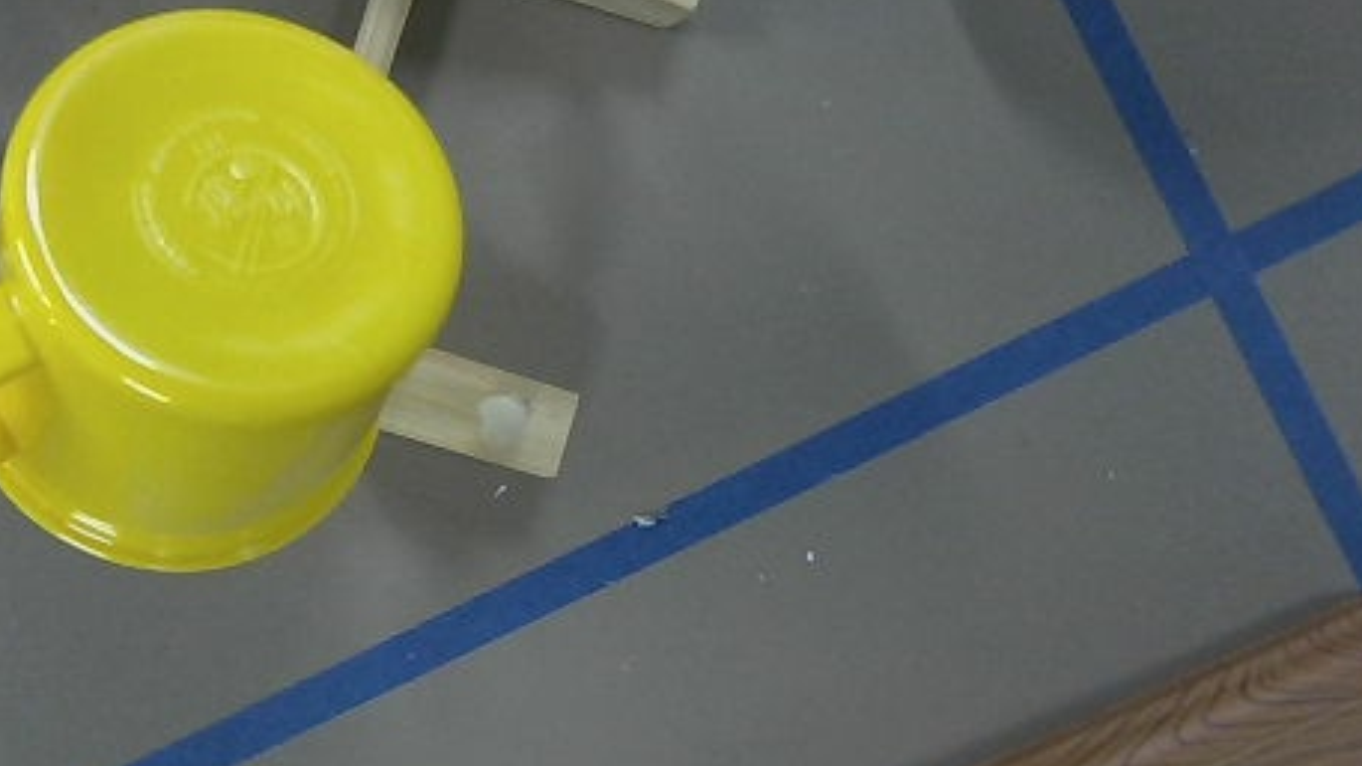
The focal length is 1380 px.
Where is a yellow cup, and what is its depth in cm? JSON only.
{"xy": [230, 254], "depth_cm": 19.3}
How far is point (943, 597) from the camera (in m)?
0.295
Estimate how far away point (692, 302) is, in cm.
30.0
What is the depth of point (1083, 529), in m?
0.296
